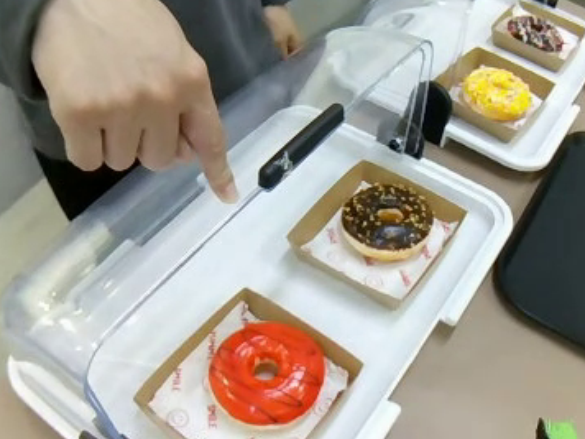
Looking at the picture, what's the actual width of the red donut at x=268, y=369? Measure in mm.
Roughly 93 millimetres.
